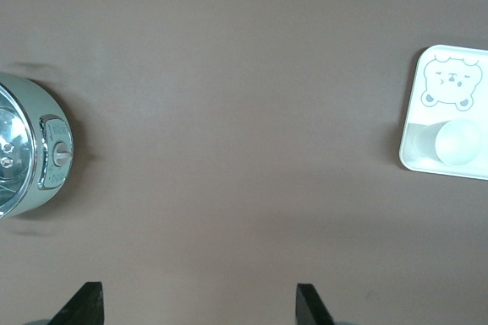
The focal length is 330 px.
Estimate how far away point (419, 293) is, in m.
0.633
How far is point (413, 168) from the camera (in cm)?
59.0
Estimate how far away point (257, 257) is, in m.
0.631
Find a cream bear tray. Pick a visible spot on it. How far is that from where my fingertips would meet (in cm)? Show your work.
Where the fingertips would meet: at (199, 301), depth ≈ 16.4 cm
Cream bear tray: at (446, 132), depth ≈ 50.5 cm
Forward = object depth − fingertip depth = 50.5 − 16.4 = 34.1 cm
Right of the fingertips ≈ 36.2 cm
Down from the fingertips ≈ -13.3 cm
Straight-line distance = √(forward² + right² + down²) = √(34.1² + 36.2² + (-13.3)²) = 51.5 cm
